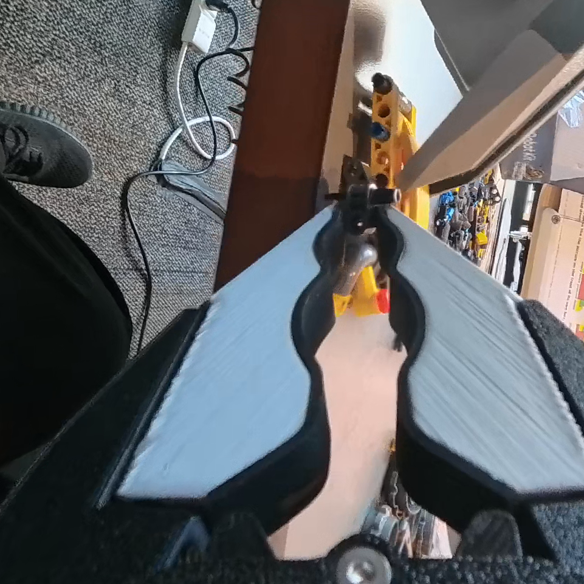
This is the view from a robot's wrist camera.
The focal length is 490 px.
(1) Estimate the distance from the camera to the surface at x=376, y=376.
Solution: 9.6 inches
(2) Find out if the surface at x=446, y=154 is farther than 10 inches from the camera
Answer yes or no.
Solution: no
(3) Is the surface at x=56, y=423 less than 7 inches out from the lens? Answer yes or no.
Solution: no
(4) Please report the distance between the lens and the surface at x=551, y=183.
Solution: 21.6 inches
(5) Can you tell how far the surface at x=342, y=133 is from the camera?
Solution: 6.2 inches
